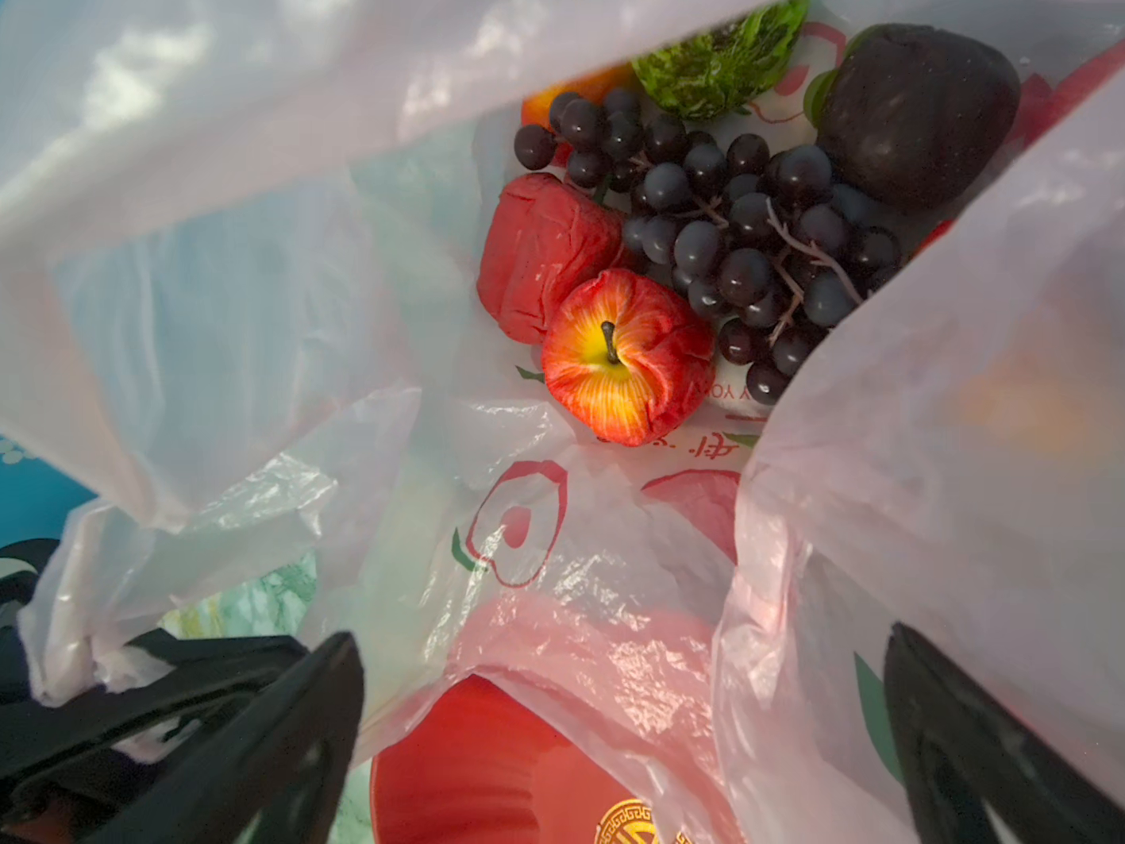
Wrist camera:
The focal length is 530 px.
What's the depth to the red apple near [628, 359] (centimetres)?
19.8 cm
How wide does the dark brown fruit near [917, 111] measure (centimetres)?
5.8 cm
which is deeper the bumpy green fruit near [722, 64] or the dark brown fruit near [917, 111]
the bumpy green fruit
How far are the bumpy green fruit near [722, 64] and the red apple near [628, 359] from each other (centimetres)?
12.3 cm
